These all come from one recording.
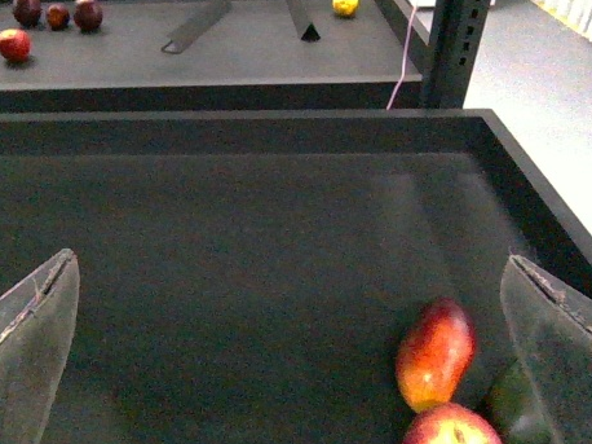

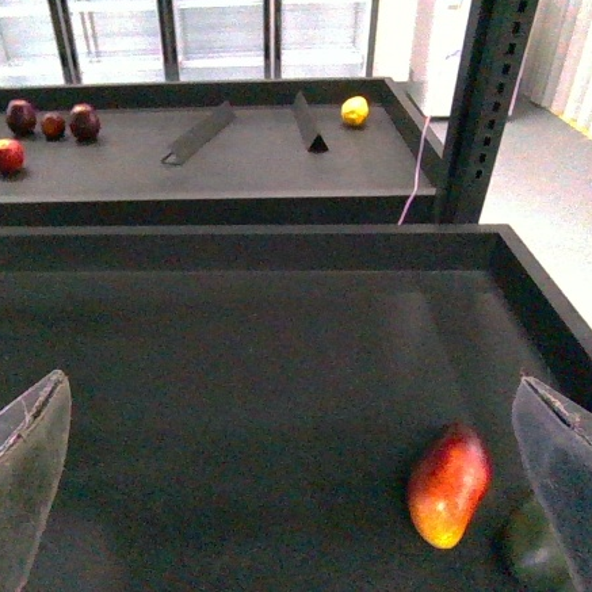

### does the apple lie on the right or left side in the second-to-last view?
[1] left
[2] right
[2]

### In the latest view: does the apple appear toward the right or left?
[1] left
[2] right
[1]

